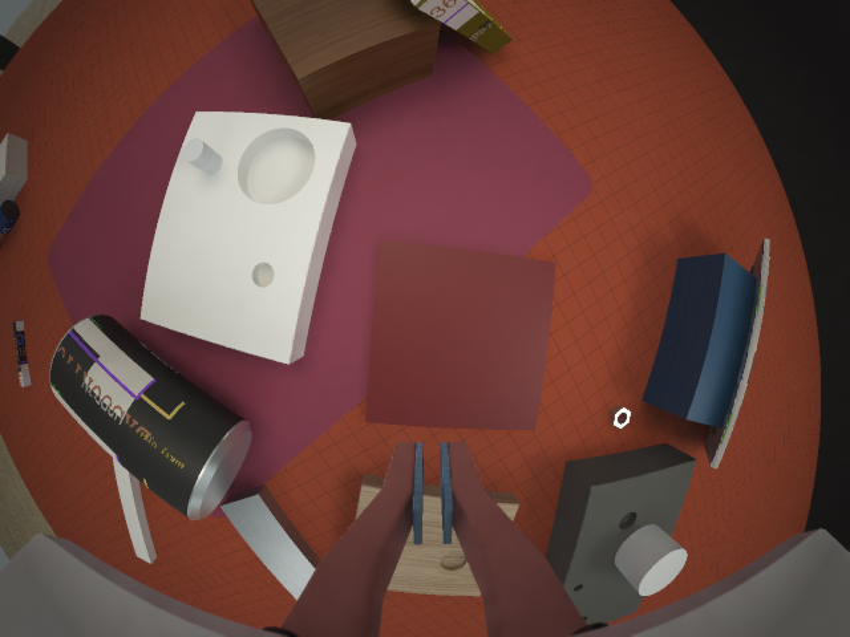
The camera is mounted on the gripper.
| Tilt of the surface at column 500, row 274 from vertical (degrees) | 90 |
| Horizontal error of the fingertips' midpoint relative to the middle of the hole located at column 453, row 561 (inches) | 4.8 |
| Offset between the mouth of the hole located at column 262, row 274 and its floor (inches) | 0.3 |
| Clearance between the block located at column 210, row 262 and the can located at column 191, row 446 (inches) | 0.5 |
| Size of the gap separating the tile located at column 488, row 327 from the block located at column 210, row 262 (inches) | 1.1 |
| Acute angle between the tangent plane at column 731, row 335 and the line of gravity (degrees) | 90 |
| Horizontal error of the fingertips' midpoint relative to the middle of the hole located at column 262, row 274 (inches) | 3.8 |
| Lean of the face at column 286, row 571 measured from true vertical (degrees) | 90 |
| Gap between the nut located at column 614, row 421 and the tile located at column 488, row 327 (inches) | 2.2 |
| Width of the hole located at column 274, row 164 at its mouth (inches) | 1.7 |
